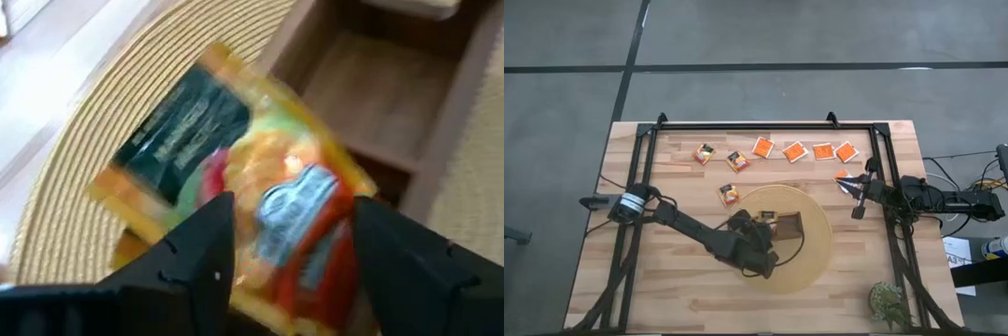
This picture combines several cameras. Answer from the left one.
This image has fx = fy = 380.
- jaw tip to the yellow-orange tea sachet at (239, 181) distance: 21 millimeters
